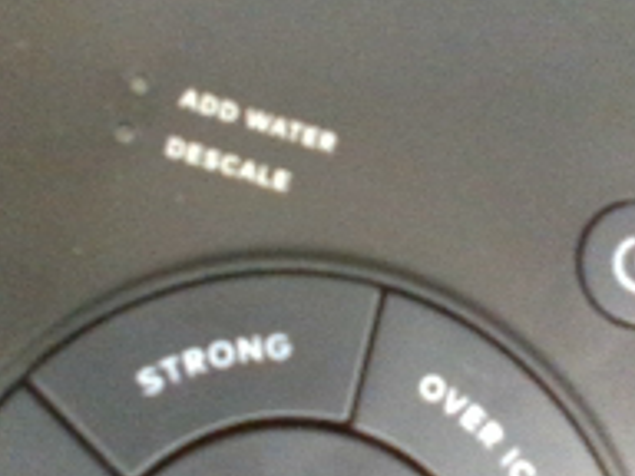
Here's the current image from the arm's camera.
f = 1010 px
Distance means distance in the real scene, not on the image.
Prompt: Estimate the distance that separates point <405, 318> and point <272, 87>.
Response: They're about 2.5 centimetres apart.

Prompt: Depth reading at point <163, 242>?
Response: Point <163, 242> sits about 9.1 centimetres away.

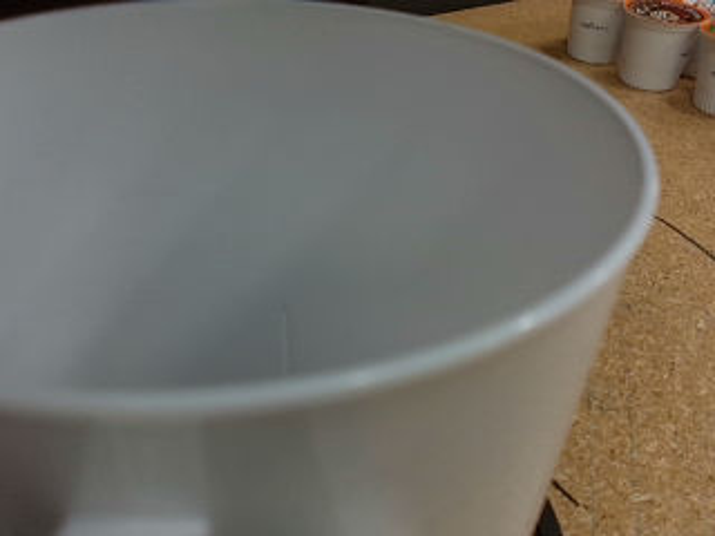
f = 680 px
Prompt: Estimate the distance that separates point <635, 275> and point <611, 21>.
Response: They're about 23.6 centimetres apart.

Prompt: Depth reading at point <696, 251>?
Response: Point <696, 251> sits about 27.9 centimetres away.

